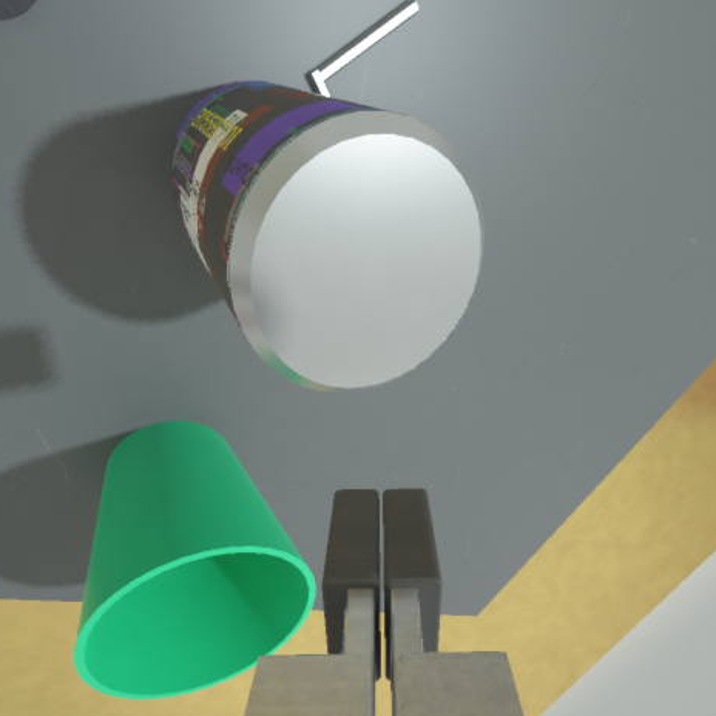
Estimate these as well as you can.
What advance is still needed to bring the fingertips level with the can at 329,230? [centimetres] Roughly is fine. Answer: around 4 centimetres
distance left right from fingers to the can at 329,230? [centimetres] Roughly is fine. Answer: left 1 centimetre
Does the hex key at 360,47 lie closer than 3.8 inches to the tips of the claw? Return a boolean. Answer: false
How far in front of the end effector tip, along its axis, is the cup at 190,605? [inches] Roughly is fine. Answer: around 4 inches
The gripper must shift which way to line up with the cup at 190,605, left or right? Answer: left
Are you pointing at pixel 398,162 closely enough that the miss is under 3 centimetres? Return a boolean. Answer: false
